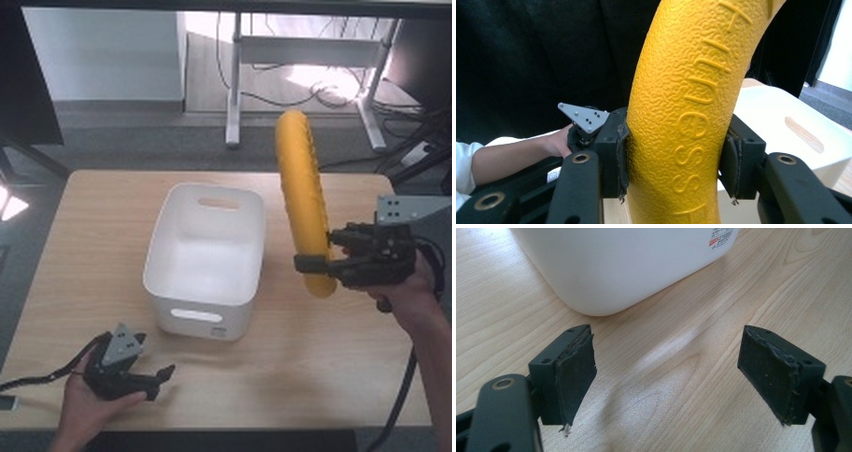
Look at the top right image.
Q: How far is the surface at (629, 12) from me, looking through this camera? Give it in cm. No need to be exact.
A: 115 centimeters.
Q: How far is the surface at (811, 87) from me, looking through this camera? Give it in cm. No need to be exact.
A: 168 centimeters.
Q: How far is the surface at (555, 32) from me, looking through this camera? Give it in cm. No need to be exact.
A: 108 centimeters.
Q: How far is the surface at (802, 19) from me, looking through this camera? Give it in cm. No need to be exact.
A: 112 centimeters.
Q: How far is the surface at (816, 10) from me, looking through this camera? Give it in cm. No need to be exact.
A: 104 centimeters.
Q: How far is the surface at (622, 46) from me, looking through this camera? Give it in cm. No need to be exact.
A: 124 centimeters.
